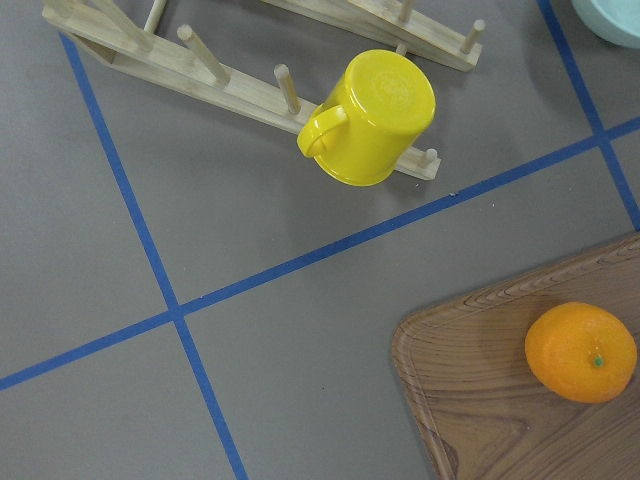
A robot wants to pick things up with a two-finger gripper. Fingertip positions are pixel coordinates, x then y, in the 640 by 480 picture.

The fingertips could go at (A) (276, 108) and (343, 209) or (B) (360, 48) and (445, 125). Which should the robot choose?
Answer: B

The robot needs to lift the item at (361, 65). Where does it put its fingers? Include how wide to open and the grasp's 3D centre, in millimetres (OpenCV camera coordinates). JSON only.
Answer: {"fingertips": [[328, 82], [416, 156]], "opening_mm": 79, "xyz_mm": [36, -84, 318]}

